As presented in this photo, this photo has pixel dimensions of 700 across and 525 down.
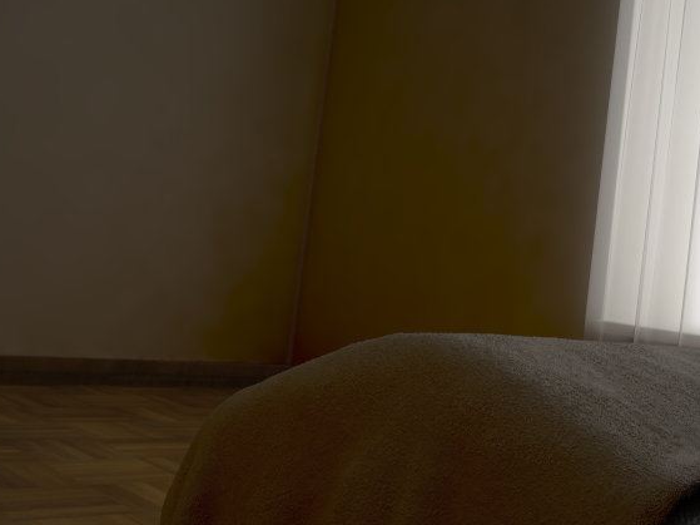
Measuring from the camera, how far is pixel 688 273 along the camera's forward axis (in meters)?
3.12

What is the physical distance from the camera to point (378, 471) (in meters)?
1.27

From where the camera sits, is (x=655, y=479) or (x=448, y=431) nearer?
(x=655, y=479)

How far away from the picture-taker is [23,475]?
2691 mm

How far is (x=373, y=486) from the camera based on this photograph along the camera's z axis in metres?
1.27

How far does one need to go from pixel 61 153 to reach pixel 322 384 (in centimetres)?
299

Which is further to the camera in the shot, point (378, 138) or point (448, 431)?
point (378, 138)

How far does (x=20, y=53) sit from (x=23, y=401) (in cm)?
124

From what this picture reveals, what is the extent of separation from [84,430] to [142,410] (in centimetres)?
48

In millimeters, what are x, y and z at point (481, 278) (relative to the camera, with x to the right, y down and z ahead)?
(470, 58, 3954)

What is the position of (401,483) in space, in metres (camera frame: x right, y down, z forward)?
(0.06, 0.24, 1.25)

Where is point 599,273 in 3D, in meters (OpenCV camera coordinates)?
(0.78, 0.04, 3.43)

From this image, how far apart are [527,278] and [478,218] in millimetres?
335

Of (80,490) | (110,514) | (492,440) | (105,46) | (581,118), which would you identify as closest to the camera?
(492,440)

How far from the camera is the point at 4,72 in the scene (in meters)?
4.00

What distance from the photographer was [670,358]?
4.78 feet

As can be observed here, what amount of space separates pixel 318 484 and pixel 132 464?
5.42 ft

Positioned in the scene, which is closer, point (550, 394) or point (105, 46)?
point (550, 394)

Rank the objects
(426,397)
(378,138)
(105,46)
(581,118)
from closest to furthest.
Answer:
1. (426,397)
2. (581,118)
3. (105,46)
4. (378,138)

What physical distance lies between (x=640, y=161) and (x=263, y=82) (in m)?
1.88

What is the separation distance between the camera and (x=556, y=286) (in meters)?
3.67

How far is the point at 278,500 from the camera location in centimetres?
145

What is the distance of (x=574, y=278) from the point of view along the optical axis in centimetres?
361
